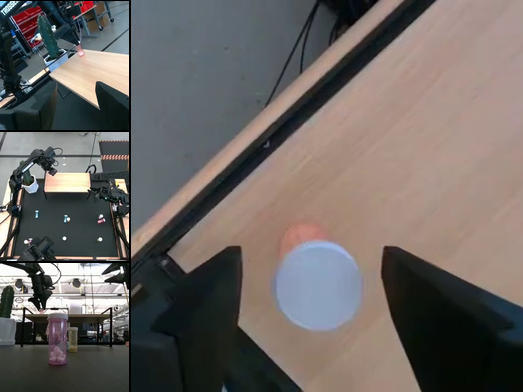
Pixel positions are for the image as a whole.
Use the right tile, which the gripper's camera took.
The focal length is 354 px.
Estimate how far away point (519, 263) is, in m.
0.17
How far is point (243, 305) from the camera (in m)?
0.08
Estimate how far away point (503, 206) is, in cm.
16.2
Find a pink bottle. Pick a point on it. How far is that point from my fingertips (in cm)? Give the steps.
Where the fingertips would meet: at (320, 261), depth ≈ 11.0 cm
Pink bottle: at (316, 280), depth ≈ 10.2 cm
Ahead = object depth - fingertip depth = 10.2 - 11.0 = -0.8 cm
Right of the fingertips ≈ -0.2 cm
Down from the fingertips ≈ 0.4 cm
Total distance = √(ahead² + right² + down²) = √((-0.8)² + (-0.2)² + 0.4²) = 0.9 cm
